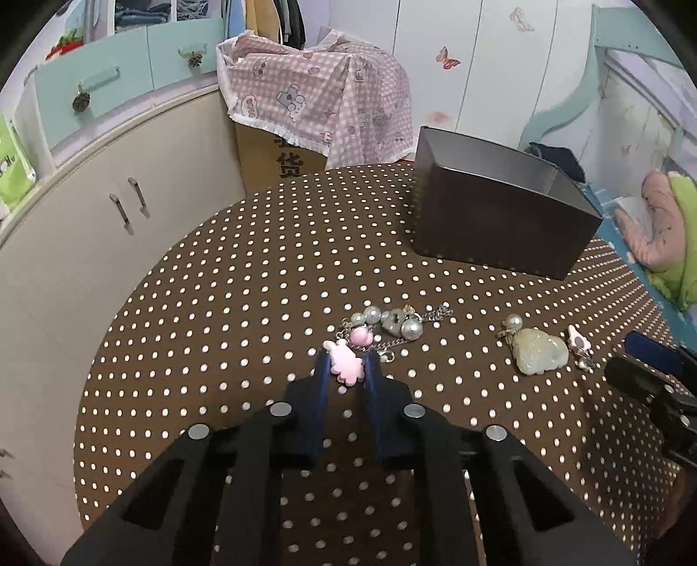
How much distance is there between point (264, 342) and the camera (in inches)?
5.45

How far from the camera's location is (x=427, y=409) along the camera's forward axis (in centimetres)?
7.9

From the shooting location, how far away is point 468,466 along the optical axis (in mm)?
63

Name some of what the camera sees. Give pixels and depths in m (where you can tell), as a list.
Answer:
- pink charm [346, 363]: 0.128 m
- brown polka-dot table [217, 327]: 0.142 m
- pink checked cloth [317, 100]: 0.611 m
- cream cabinet [109, 227]
- pale green jade pendant [540, 350]: 0.129 m

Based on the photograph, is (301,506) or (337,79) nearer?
(301,506)

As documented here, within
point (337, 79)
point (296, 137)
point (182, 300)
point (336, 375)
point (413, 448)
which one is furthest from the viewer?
point (296, 137)

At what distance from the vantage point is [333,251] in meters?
0.186

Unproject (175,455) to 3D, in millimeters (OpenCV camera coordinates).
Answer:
(-48, 45, 53)

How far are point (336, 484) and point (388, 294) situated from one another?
11.0 centimetres

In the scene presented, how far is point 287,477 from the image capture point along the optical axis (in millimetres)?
96

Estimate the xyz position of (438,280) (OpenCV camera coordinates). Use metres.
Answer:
(0.058, -0.008, 0.172)

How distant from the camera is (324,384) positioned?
9.6cm

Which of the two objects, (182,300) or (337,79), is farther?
(337,79)

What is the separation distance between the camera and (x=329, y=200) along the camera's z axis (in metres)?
0.228

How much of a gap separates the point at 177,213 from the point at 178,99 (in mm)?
363

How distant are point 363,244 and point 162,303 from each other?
0.148m

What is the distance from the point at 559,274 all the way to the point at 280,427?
229mm

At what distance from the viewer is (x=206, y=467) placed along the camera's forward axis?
0.054m
